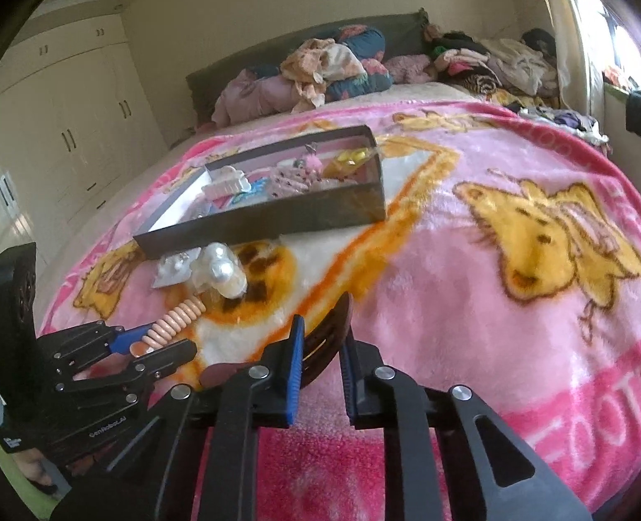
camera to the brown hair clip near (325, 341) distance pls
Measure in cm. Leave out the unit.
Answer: 10.9
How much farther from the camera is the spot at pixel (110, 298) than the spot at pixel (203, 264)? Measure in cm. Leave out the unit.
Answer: 5.5
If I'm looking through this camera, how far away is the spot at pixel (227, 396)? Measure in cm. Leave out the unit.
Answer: 6.4
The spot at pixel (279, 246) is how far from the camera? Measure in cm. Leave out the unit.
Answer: 22.2
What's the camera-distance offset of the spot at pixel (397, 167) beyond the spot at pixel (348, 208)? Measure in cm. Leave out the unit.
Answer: 8.0
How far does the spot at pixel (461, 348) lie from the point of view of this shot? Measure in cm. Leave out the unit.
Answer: 11.5
